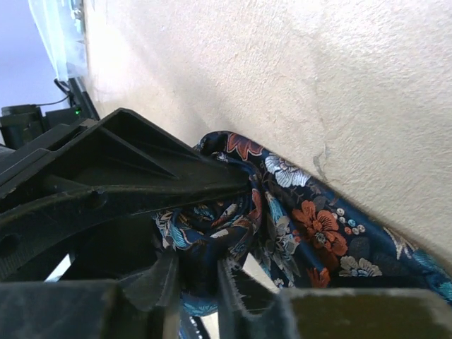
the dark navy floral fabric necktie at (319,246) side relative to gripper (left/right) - right
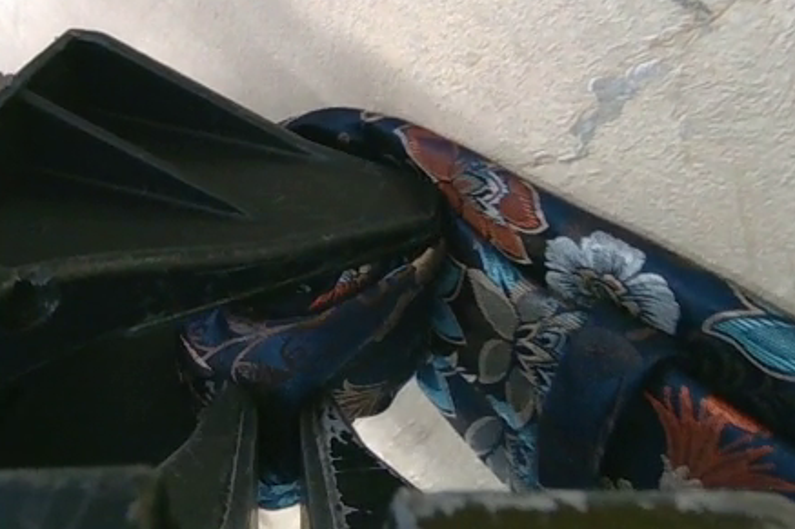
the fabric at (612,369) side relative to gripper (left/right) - right
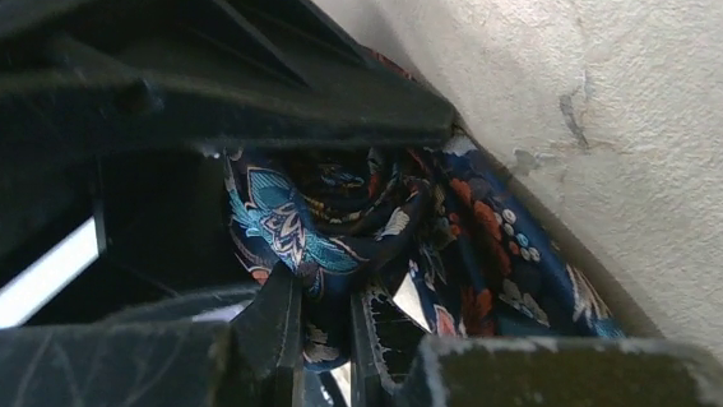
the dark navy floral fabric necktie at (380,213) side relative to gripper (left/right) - right
